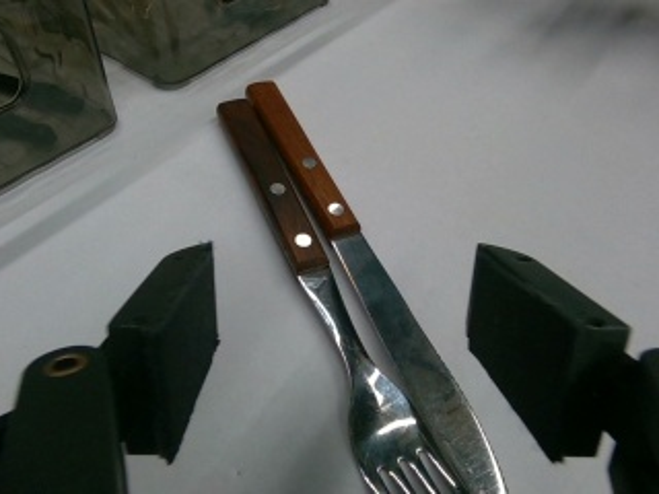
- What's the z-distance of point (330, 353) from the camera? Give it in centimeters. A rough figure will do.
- Roughly 14 centimeters.
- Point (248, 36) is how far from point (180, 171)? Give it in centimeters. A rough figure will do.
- Roughly 10 centimeters.
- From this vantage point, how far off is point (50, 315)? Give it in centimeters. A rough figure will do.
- Roughly 14 centimeters.
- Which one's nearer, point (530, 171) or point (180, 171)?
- Point (180, 171).
